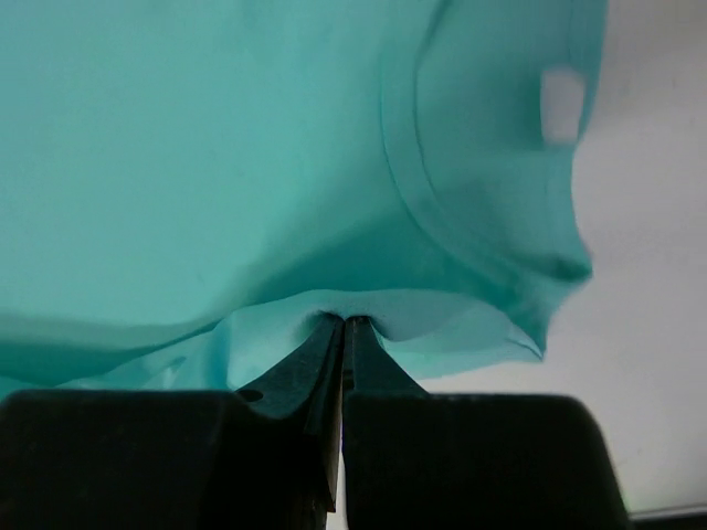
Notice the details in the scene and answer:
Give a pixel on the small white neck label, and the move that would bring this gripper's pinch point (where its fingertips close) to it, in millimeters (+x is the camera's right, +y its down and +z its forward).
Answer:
[561,105], offset (91, -86, 36)

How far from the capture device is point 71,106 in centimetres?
17.6

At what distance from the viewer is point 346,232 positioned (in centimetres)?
21.2

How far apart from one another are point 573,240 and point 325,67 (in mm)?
147

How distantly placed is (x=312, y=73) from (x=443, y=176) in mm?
73

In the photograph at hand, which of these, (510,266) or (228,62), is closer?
(228,62)

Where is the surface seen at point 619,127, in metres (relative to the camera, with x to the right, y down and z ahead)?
(0.114, -0.060, 0.191)

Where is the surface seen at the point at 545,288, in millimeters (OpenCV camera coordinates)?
(99, 14, 234)

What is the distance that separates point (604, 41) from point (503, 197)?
2.90 inches

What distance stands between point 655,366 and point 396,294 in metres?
0.179

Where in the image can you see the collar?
(409, 188)

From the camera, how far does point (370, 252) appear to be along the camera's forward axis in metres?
0.218

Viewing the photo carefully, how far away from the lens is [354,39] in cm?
17.0

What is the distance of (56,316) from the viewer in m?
0.233

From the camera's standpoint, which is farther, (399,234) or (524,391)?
(524,391)

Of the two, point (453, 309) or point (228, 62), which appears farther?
point (453, 309)

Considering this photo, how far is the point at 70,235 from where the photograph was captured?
208mm

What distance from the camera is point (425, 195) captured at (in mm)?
204

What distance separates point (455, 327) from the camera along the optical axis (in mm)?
226
